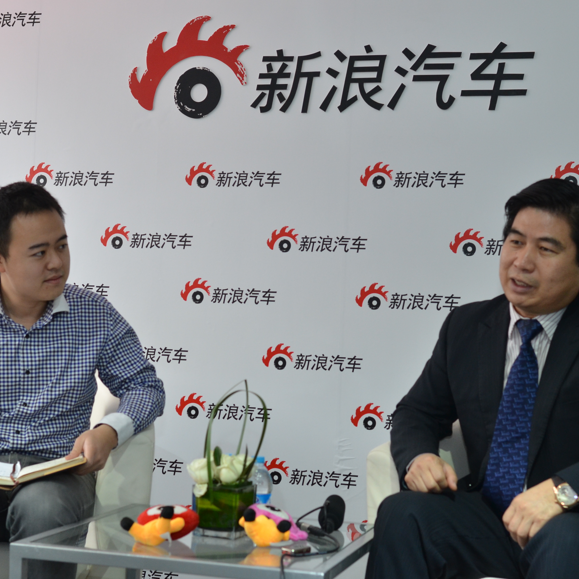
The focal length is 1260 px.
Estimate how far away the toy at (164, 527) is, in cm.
256.3
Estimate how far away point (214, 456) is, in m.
2.581
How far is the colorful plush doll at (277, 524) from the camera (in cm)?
258.9
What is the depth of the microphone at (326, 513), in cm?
272.2
